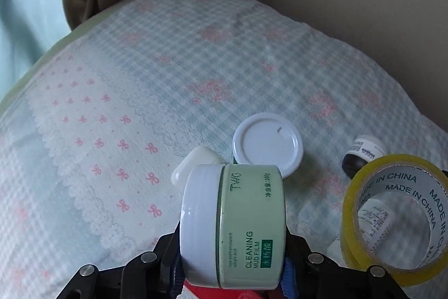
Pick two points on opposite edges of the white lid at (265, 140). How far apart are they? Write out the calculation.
True size ~ 6.8 cm
Edges: (235, 131), (303, 153)
Size in pixels = sqrt((303 - 235)**2 + (153 - 131)**2) = 71 px
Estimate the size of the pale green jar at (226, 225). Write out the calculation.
True size ~ 4.4 cm
Edges: (180, 225), (285, 227)
Size in pixels = sqrt((285 - 180)**2 + (227 - 225)**2) = 105 px
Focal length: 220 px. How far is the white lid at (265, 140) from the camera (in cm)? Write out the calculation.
Depth = focal length * true size / size in pixels = 220 * 6.8 / 71 = 21.1 cm
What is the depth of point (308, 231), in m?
0.22
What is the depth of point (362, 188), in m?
0.13
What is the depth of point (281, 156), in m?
0.20
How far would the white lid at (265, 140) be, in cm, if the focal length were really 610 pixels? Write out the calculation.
Depth = focal length * true size / size in pixels = 610 * 6.8 / 71 = 58.4 cm
